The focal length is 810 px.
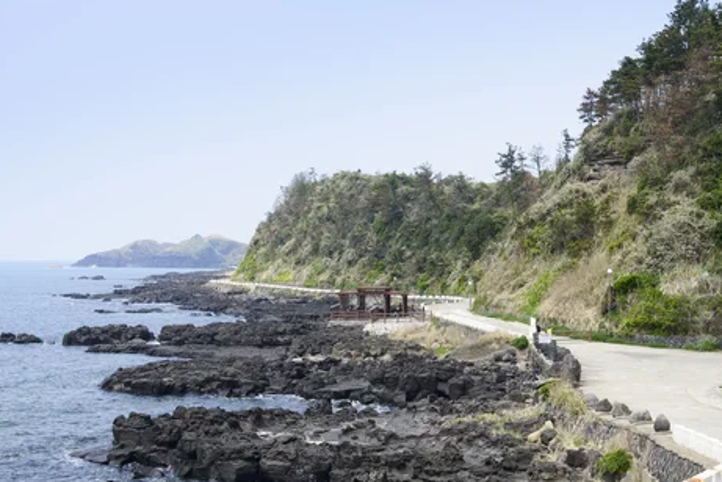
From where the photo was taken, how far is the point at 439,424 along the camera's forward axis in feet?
106

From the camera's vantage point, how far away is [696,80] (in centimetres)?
5701

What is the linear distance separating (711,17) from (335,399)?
41.1 m

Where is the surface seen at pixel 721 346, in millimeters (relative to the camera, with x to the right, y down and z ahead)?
(17679, 5197, 39888)

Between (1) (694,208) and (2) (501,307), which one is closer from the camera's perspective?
(1) (694,208)

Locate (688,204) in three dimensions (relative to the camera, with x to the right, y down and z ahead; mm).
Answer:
(19405, -2169, 48440)

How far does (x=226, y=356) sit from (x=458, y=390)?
2506 centimetres

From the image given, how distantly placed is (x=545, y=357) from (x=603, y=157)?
3059cm

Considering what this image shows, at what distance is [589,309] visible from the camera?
4904cm

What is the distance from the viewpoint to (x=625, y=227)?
52.6 m

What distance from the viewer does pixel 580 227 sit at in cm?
5779

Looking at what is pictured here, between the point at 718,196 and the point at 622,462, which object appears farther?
the point at 718,196

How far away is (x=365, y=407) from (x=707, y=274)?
20.1m

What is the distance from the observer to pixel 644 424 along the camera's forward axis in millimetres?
21338

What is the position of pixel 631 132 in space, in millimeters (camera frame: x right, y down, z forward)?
(20528, -8230, 62037)

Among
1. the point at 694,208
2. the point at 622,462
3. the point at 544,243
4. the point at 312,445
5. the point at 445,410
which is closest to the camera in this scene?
the point at 622,462

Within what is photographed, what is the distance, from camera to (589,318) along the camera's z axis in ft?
158

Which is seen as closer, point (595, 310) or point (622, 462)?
point (622, 462)

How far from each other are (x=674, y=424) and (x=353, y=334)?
44.5 metres

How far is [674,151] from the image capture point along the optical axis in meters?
53.9

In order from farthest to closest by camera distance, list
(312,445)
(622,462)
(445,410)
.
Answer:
(445,410)
(312,445)
(622,462)

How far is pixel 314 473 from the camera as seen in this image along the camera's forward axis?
2532cm

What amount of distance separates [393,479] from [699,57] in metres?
46.3
